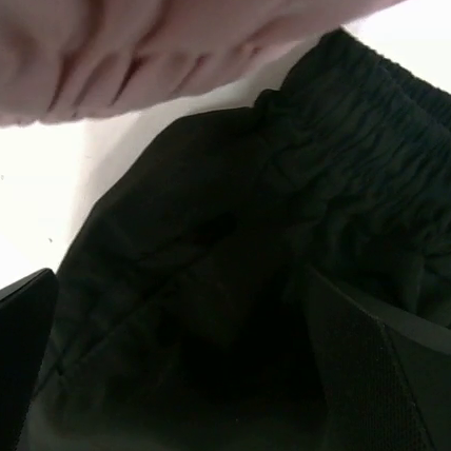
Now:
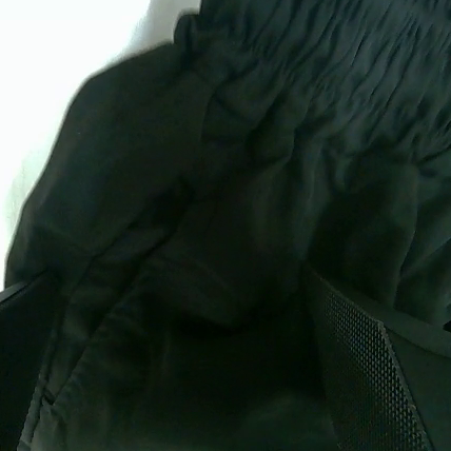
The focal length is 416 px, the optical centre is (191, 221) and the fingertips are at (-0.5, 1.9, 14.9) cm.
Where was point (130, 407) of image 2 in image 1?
[118, 400]
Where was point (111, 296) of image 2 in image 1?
[136, 299]
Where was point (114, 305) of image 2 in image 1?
[137, 307]
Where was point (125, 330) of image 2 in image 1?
[137, 333]
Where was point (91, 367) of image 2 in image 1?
[101, 355]
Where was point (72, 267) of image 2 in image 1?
[115, 265]
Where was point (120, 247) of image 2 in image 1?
[160, 256]
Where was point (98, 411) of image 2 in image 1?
[95, 393]
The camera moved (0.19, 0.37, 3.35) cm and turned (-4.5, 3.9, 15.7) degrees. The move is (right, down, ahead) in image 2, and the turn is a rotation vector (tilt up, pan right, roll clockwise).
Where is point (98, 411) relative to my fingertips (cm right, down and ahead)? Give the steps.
Match in image 1: (95, 393)
Lens distortion: small
Without the rotation = (95, 393) rotated by (4.5, -3.9, -15.7) degrees = (114, 381)
Parallax in y = 381 - 411 = -30 px
Pixels from centre = 381 - 221 = 160 px
Depth = (focal length × move down - pixels from centre × move ahead) / parallax = (416 × 0.37 - 160 × 3.35) / (-30) = (153.92 - 536) / (-30) = -382.08 / (-30) = 12.7 cm
Right of the camera = (x - centre x) × depth / focal length = (98 - 191) × 12.7 / 416 = -2.8 cm
Down from the camera = (y - centre y) × depth / focal length = (411 - 221) × 12.7 / 416 = 5.8 cm
Offset = (right, down, depth) - fingertips = (-2.8, 5.8, 12.7) - (-0.5, 1.9, 14.9) = (-2.3, 3.9, -2.2) cm
If I closed now, would that point be between the fingertips? maybe
